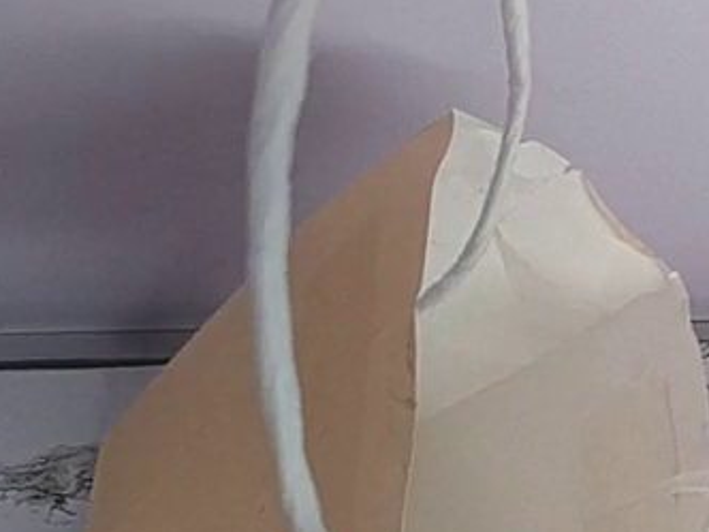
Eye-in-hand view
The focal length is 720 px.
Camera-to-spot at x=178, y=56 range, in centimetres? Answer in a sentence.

It's about 30.0 cm away.

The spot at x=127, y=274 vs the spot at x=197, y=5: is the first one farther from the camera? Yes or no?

Yes

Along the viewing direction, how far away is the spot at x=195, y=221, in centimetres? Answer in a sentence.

The spot at x=195, y=221 sits about 39.3 cm away.

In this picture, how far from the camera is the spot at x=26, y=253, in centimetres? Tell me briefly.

About 38.0 cm.

